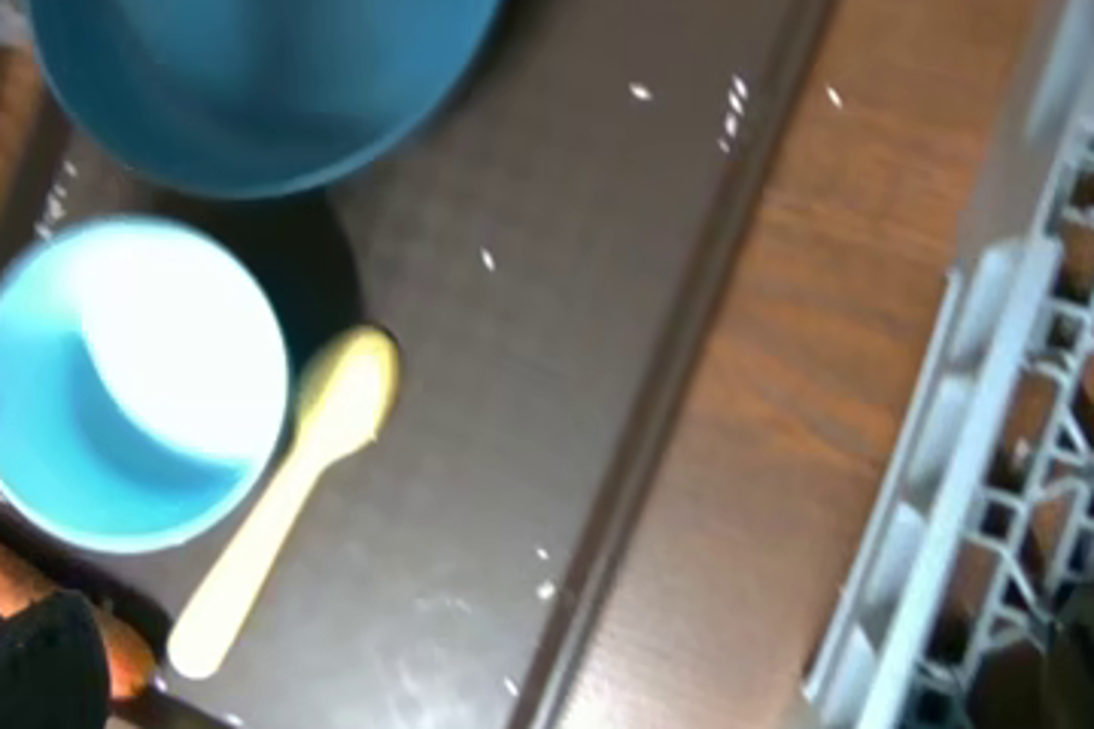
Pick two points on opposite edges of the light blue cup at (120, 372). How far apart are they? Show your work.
True span ≈ 12.8 cm
Edge pixels: (53, 238), (200, 531)
Apparent span = √((200 - 53)² + (531 - 238)²) = 328 px
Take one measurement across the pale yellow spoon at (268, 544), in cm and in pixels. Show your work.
True span ≈ 16.0 cm
Edge pixels: (201, 677), (377, 331)
Apparent span = √((377 - 201)² + (677 - 331)²) = 388 px
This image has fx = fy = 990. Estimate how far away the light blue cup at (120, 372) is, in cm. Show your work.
Distance from the camera = focal length · true span / apparent span = 990 · 12.8 / 328 = 38.6 cm
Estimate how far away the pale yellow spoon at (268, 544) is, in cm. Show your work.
Distance from the camera = focal length · true span / apparent span = 990 · 16.0 / 388 = 40.8 cm
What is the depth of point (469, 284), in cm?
38.7
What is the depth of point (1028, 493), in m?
0.325
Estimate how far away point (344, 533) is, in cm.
39.2
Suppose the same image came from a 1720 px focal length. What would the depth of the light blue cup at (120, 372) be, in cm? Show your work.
Distance from the camera = focal length · true span / apparent span = 1720 · 12.8 / 328 = 67.1 cm
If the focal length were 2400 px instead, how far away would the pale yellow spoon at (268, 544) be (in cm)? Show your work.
Distance from the camera = focal length · true span / apparent span = 2400 · 16.0 / 388 = 99.0 cm
